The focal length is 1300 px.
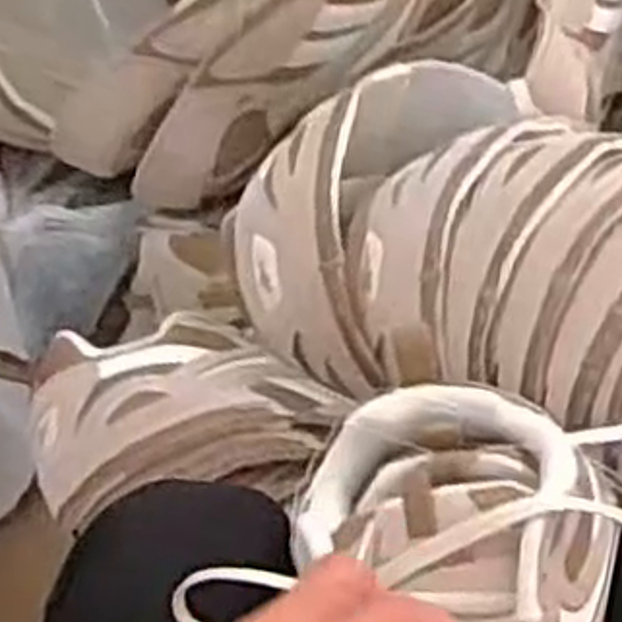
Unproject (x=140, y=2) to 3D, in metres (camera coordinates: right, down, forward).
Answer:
(-0.116, -0.210, 0.924)

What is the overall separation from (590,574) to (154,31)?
44.9cm

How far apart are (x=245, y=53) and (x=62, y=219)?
0.19m

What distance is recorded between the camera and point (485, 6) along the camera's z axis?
31.56 inches

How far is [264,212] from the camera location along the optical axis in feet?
2.19

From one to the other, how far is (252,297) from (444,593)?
0.25m

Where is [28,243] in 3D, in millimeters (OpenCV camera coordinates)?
(-189, -44, 894)

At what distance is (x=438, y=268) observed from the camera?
2.015ft

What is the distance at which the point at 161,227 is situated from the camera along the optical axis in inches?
33.95

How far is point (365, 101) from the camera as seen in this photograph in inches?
27.05

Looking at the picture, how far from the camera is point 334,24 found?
775mm

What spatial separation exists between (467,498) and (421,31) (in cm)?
40.6

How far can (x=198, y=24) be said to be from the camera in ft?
2.55

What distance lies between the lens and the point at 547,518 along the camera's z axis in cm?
45.8

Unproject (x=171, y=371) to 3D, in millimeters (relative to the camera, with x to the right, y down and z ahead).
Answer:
(-69, 30, 651)

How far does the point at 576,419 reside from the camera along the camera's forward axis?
57.2 cm

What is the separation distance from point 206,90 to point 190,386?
0.775ft

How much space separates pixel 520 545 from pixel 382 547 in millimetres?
52
